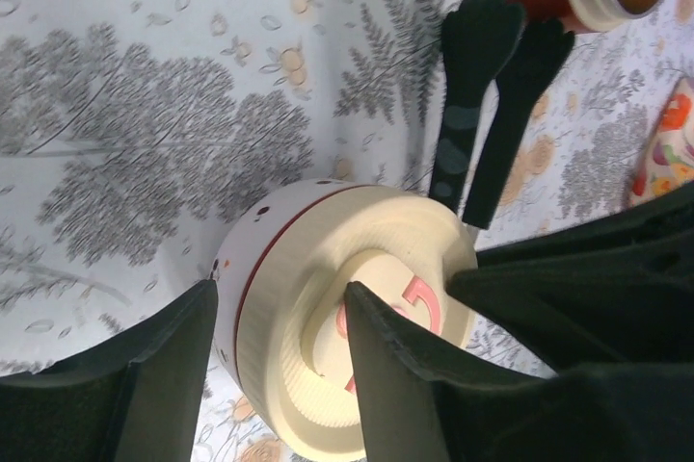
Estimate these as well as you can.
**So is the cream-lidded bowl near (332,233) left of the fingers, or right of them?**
right

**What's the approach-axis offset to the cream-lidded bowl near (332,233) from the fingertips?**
9 millimeters

